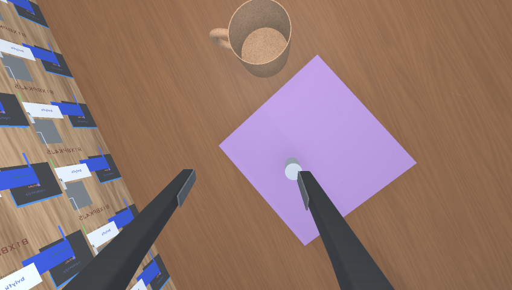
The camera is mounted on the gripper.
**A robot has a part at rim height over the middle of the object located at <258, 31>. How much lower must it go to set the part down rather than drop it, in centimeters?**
6.0

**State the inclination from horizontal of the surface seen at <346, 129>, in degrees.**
0

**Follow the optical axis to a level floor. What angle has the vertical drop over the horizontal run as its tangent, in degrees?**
81

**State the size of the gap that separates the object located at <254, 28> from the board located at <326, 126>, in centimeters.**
2.0

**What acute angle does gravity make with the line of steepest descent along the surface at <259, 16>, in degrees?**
2

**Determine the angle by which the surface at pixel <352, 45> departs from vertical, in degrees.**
90

